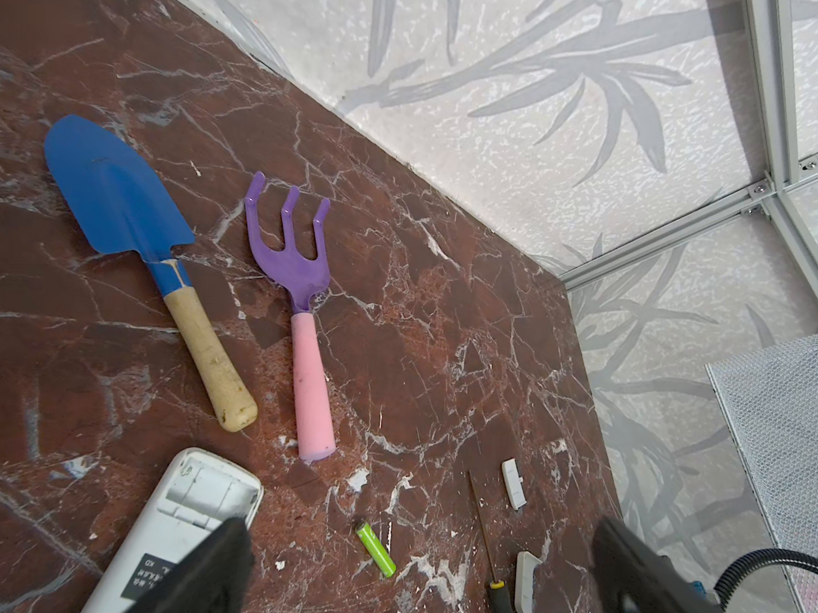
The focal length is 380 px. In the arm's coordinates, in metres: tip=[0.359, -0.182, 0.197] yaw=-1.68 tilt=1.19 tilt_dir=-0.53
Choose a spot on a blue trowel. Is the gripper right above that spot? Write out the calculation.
Blue trowel: at (118, 202)
Going straight down, the gripper lands at: (171, 560)
Gap right in the image ≈ -0.088 m
Gap up in the image ≈ 0.177 m
Image right, in the arm's axes = (cos(yaw), sin(yaw)) = (cos(-1.68), sin(-1.68)) = (-0.109, -0.994)
Image up, in the arm's axes = (-sin(yaw), cos(yaw)) = (0.994, -0.109)
Move = gap right × image right + gap up × image up = -0.088 × (-0.109, -0.994) + 0.177 × (0.994, -0.109) = (0.186, 0.068) m
Target = tip + move = (0.359, -0.182) + (0.186, 0.068) = (0.545, -0.114) m
Length of the move = √(0.186² + 0.068²) = 0.198 m
Lined up (within 0.02 m)? 0.198 ≥ 0.02, so no
